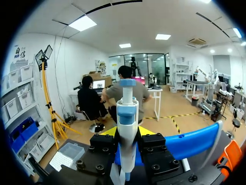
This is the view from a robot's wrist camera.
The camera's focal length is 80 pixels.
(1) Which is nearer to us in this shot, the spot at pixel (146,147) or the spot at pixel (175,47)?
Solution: the spot at pixel (146,147)
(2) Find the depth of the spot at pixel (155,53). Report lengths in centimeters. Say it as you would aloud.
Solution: four hundred eighty-five centimetres
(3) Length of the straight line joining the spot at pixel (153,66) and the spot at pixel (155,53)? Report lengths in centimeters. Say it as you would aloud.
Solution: ninety-one centimetres
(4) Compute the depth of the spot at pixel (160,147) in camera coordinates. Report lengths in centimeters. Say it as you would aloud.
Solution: seven centimetres
